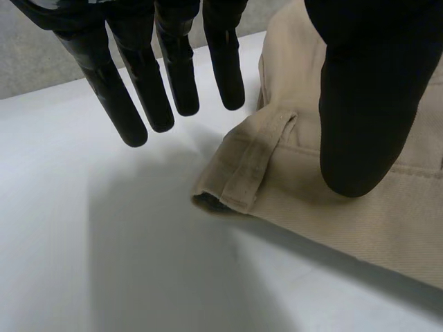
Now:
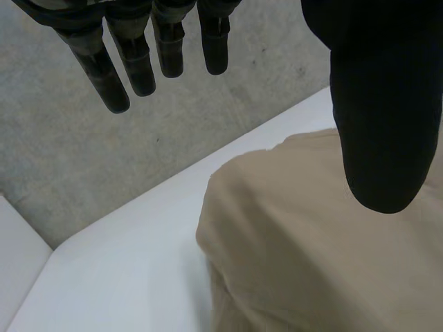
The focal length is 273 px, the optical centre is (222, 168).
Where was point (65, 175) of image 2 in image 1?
out of view
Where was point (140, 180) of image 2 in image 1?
[27, 72]
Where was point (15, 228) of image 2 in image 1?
out of view
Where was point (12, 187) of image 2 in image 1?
out of view
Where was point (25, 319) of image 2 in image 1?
out of view
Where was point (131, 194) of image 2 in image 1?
[9, 88]
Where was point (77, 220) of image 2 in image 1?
out of view
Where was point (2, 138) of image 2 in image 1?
out of view
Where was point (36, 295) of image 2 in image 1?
out of view
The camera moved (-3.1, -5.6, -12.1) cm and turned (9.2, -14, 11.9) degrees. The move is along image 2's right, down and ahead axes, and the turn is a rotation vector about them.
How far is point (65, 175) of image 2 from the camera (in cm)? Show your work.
Match in image 1: out of view, so can't triangulate
Depth by eye: about 63.7 cm
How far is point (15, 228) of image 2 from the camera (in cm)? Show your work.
Match in image 1: out of view, so can't triangulate
Depth by eye: about 58.1 cm
